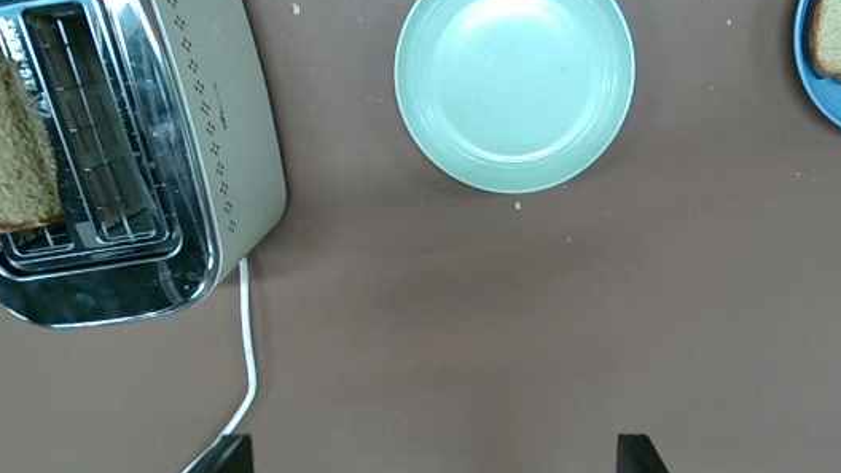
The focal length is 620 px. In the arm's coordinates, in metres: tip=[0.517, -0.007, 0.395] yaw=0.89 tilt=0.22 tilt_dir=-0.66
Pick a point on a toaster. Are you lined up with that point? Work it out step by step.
Toaster: pixel (118, 23)
Going straight down, the gripper lands at: (461, 146)
Error right in the image ≈ -0.186 m
Error up in the image ≈ 0.109 m
Image right, in the arm's axes = (cos(yaw), sin(yaw)) = (cos(0.89), sin(0.89)) = (0.629, 0.777)
Image up, in the arm's axes = (-sin(yaw), cos(yaw)) = (-0.777, 0.629)
Move = error right · image right + error up · image up = -0.186 · (0.629, 0.777) + 0.109 · (-0.777, 0.629) = (-0.202, -0.076) m
New position = tip + move = (0.517, -0.007) + (-0.202, -0.076) = (0.315, -0.083) m
Distance to move = √((-0.202)² + (-0.076)²) = 0.216 m
Lined up (within 0.02 m)? 0.216 ≥ 0.02, so no
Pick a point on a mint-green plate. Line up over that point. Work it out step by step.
Mint-green plate: pixel (515, 51)
Going straight down, the gripper lands at: (461, 146)
Error right in the image ≈ 0.047 m
Error up in the image ≈ 0.080 m
Image right, in the arm's axes = (cos(yaw), sin(yaw)) = (cos(0.89), sin(0.89)) = (0.629, 0.777)
Image up, in the arm's axes = (-sin(yaw), cos(yaw)) = (-0.777, 0.629)
Move = error right · image right + error up · image up = 0.047 · (0.629, 0.777) + 0.080 · (-0.777, 0.629) = (-0.033, 0.087) m
New position = tip + move = (0.517, -0.007) + (-0.033, 0.087) = (0.484, 0.080) m
Distance to move = √((-0.033)² + 0.087²) = 0.093 m
Lined up before moving (within 0.02 m)? 0.093 ≥ 0.02, so no
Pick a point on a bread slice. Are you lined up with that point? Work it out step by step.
Bread slice: pixel (10, 171)
Going straight down, the gripper lands at: (461, 146)
Error right in the image ≈ -0.259 m
Error up in the image ≈ 0.028 m (measured in the arm's xy plane; from this camera angle, the point appears below the landing spot)
Image right, in the arm's axes = (cos(yaw), sin(yaw)) = (cos(0.89), sin(0.89)) = (0.629, 0.777)
Image up, in the arm's axes = (-sin(yaw), cos(yaw)) = (-0.777, 0.629)
Move = error right · image right + error up · image up = -0.259 · (0.629, 0.777) + 0.028 · (-0.777, 0.629) = (-0.185, -0.184) m
New position = tip + move = (0.517, -0.007) + (-0.185, -0.184) = (0.332, -0.191) m
Distance to move = √((-0.185)² + (-0.184)²) = 0.261 m
Lined up (within 0.02 m)? 0.261 ≥ 0.02, so no
